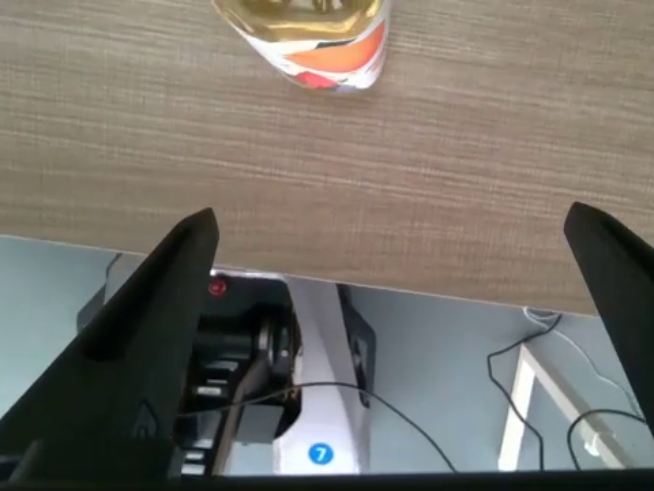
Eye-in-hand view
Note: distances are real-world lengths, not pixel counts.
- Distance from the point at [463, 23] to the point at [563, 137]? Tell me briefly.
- ~83 mm
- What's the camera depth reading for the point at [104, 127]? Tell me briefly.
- Roughly 259 mm from the viewpoint.
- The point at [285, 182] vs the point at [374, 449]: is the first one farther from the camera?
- No.
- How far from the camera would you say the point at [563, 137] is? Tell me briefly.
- Looks like 239 mm.
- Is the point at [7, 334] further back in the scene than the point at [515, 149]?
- Yes.
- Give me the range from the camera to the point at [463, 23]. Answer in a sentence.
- That's 232 mm.
